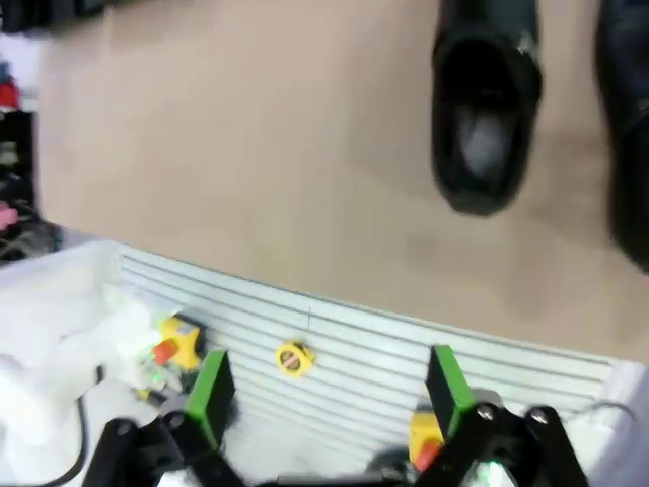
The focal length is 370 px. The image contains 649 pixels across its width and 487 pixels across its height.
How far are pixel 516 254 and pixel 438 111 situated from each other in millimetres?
158

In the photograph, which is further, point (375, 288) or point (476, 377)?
point (476, 377)

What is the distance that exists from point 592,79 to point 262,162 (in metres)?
0.336

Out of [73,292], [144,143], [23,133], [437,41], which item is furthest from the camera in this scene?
[73,292]

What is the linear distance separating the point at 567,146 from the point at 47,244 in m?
3.294

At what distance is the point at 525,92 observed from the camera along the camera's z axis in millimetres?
199

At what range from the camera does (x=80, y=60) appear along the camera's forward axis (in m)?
0.464

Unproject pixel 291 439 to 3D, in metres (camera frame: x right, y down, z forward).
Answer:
(-0.069, 0.383, 0.673)

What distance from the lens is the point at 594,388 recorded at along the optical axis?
0.409 m

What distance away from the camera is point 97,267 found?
1633 millimetres

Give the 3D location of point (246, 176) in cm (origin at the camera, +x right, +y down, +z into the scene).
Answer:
(-8.6, -7.9, 39.1)

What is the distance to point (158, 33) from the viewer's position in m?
0.391

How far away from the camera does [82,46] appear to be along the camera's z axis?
0.456 meters

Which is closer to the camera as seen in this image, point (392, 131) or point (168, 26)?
point (392, 131)

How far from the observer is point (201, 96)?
38.9cm

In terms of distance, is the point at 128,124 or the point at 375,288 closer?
the point at 375,288

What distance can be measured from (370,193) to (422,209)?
51 mm

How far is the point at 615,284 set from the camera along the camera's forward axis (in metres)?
0.268

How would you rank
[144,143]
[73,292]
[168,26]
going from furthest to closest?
[73,292] > [144,143] > [168,26]

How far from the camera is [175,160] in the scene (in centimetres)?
42.7

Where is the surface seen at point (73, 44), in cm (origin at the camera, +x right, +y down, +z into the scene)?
(-44.3, -35.9, 46.5)

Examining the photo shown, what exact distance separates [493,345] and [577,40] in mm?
392

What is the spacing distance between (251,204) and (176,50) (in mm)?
224
